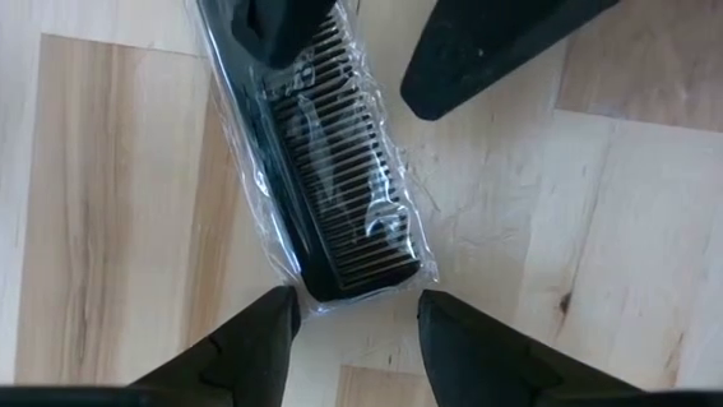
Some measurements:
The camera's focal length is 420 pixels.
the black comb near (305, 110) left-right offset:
13 millimetres to the left
